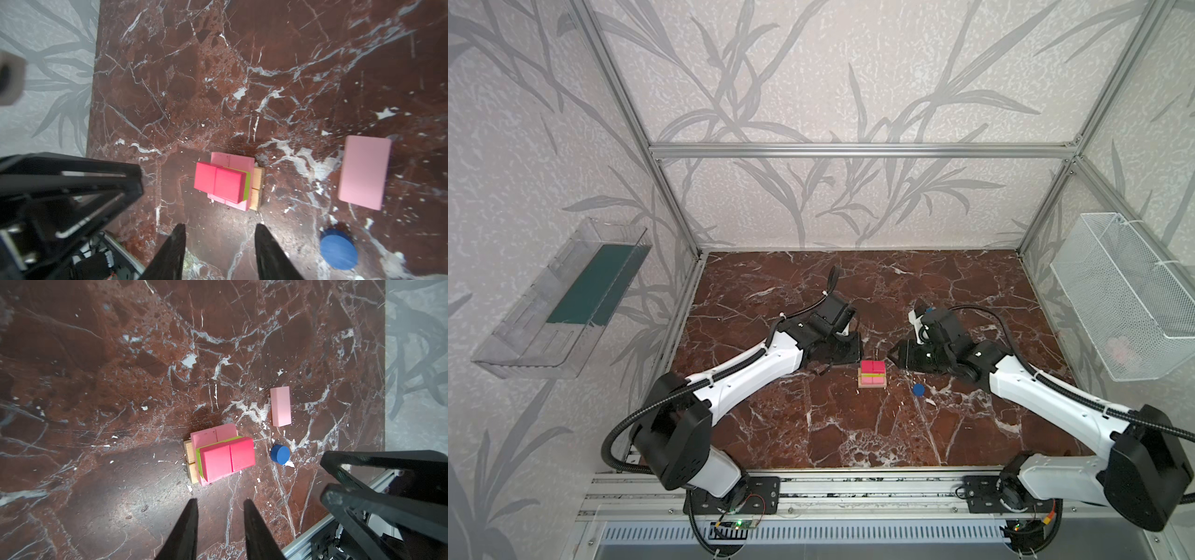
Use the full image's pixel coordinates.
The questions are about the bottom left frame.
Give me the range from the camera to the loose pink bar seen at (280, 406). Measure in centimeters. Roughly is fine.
26 cm

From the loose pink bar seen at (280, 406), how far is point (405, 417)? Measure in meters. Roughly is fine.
0.53 m

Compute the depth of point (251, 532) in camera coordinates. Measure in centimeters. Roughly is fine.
7 cm

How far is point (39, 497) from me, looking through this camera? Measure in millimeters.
149 mm

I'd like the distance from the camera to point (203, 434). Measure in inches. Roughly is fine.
7 in

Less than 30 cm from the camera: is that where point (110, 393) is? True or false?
true

